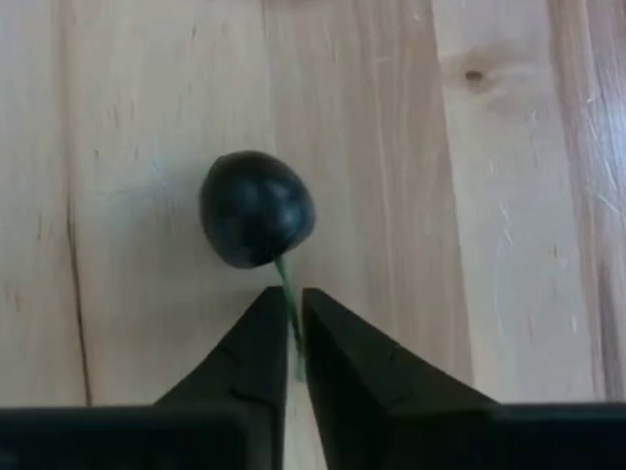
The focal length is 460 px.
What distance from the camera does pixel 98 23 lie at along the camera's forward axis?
0.101m

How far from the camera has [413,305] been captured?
0.391ft

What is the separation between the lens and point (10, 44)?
0.097 m

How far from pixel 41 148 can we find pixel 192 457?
91mm

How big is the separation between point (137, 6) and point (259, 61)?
31mm

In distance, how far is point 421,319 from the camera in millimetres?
120

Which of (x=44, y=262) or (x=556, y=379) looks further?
(x=556, y=379)

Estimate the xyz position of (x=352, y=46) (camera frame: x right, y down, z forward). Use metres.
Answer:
(0.009, -0.046, 0.114)

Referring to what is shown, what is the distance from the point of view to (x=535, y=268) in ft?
0.414

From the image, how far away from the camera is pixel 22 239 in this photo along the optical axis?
9.9 centimetres

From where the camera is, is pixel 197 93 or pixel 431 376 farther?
pixel 197 93

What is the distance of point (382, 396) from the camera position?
6.2 cm

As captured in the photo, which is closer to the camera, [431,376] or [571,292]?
[431,376]

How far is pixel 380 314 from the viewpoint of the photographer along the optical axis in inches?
4.62

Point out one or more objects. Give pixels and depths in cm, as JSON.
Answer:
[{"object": "dark round fruit", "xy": [256, 207], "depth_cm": 9.7}]

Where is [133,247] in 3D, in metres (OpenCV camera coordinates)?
(-0.042, 0.003, 0.104)
